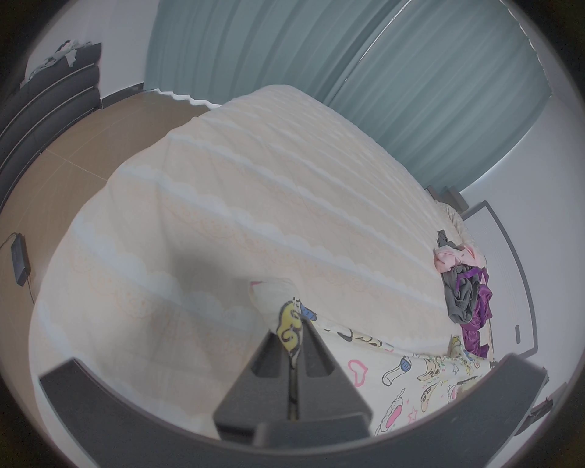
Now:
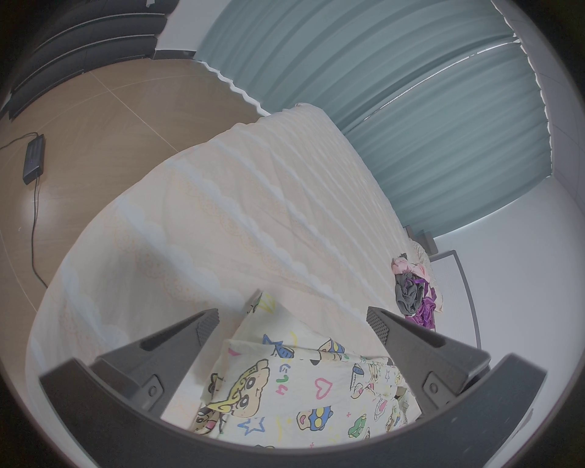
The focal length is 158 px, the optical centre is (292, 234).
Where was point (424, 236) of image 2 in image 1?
[449, 192]
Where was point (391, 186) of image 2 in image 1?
[399, 148]
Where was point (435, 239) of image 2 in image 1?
[461, 192]
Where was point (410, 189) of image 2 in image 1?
[421, 145]
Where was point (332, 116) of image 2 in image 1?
[307, 90]
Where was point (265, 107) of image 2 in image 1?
hidden
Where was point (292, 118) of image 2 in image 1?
[235, 105]
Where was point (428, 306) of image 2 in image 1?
[483, 298]
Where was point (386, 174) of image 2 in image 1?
[390, 136]
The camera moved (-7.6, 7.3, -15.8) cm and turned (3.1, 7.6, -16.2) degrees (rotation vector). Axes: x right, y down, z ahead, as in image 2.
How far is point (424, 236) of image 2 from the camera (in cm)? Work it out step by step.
In image 1: (449, 192)
Lens distortion: too large to triangulate
Depth ≈ 165.1 cm
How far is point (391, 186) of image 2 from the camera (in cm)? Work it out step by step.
In image 1: (399, 148)
Lens distortion: too large to triangulate
Depth ≈ 141.9 cm
